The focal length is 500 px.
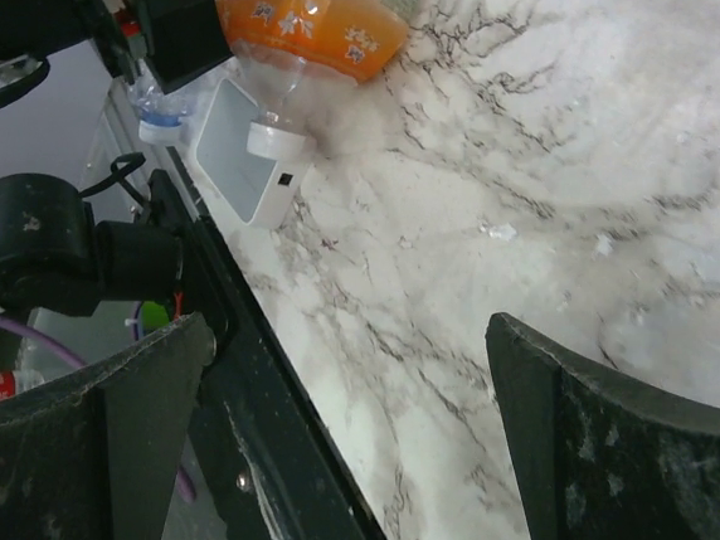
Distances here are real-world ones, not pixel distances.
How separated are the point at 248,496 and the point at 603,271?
10.58 inches

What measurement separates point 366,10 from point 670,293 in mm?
177

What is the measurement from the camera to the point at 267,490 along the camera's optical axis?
12.57 inches

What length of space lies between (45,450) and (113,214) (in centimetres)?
52.7

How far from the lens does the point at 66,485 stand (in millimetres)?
82

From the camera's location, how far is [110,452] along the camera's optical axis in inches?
3.78

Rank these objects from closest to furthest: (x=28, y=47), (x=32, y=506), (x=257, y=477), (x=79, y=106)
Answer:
(x=32, y=506), (x=28, y=47), (x=257, y=477), (x=79, y=106)

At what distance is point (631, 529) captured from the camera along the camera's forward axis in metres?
0.070

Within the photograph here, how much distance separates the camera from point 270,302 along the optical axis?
329 mm

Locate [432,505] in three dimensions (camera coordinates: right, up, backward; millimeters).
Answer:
(34, -110, -230)

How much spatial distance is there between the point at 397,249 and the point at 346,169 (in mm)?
62

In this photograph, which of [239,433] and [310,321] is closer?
[310,321]

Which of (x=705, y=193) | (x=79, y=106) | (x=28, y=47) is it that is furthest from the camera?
(x=79, y=106)

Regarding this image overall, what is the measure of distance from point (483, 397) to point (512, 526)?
0.052m

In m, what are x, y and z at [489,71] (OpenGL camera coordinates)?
(0.058, 0.089, -0.219)

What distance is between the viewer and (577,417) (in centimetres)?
8.6

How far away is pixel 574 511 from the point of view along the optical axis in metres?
0.088

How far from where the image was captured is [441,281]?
0.232 meters

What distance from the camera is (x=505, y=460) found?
0.205 metres

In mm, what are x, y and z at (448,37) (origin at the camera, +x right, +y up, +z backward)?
(43, 113, -236)

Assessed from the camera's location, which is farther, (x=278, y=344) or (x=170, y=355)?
(x=278, y=344)

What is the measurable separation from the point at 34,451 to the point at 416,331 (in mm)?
183

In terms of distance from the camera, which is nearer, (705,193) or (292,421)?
(705,193)
